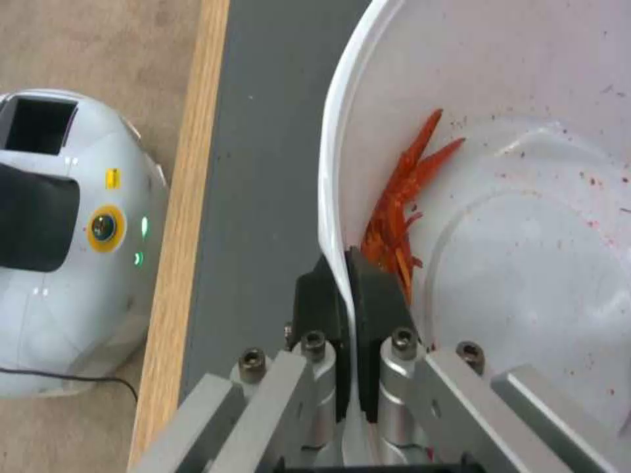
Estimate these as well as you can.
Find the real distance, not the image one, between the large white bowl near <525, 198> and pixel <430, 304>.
That's roughly 0.070 meters.
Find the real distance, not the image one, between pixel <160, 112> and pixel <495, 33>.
That's roughly 1.113 meters.
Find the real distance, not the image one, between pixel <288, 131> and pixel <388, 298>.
That's roughly 0.129 meters.
